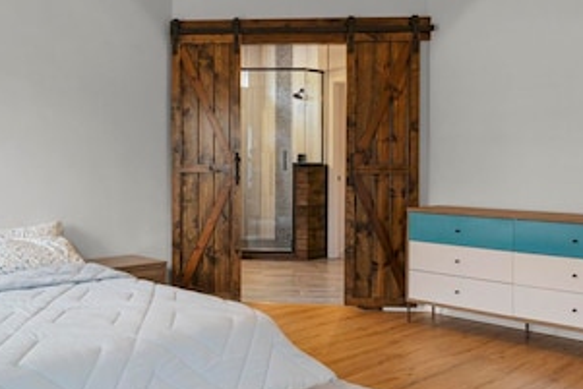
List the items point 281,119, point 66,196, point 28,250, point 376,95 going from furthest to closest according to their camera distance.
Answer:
point 281,119 → point 376,95 → point 66,196 → point 28,250

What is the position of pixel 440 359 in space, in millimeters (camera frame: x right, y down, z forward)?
(842, 951, 4429)

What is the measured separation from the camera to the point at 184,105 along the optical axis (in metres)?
5.55

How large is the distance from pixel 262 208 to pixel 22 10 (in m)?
4.31

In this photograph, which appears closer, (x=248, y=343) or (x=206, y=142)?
(x=248, y=343)

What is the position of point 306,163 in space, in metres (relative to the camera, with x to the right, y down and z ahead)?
(0.15, -0.36, 8.34)

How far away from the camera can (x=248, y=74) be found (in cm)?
830

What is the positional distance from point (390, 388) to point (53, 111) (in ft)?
9.07

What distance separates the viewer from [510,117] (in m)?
5.37

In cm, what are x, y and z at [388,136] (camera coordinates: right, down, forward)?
(73, -46, 575)

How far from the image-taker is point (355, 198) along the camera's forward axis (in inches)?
228

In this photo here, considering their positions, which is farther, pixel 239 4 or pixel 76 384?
pixel 239 4

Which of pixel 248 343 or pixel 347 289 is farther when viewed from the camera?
pixel 347 289

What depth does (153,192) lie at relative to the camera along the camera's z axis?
5441 millimetres

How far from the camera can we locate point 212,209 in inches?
222

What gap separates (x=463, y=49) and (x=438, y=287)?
1.77m

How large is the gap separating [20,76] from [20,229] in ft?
3.36

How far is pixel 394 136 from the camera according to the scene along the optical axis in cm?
575

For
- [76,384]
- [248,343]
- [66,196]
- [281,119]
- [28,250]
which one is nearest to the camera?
[76,384]

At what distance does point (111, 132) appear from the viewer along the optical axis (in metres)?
5.13

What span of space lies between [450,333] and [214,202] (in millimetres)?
1937

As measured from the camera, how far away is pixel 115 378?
8.40 feet

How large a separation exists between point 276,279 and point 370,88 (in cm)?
218
